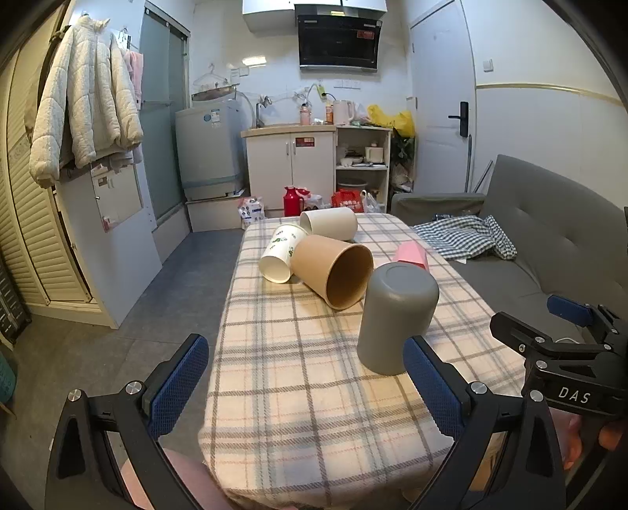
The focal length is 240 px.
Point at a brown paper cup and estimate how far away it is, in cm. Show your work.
Location: (317, 264)
Opposite edges: (324, 300), (337, 240)
Apparent size = sqrt((337 - 324)^2 + (300 - 240)^2) = 61 px
True size ≈ 7.7 cm
Depth = focal length * true size / apparent size = 240 * 7.7 / 61 = 30.3 cm
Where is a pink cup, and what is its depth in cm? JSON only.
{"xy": [411, 252], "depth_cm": 32.9}
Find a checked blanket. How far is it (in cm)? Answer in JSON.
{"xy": [302, 425], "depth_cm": 18.5}
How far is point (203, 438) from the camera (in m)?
0.167
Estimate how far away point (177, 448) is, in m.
0.514
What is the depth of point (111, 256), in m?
0.935
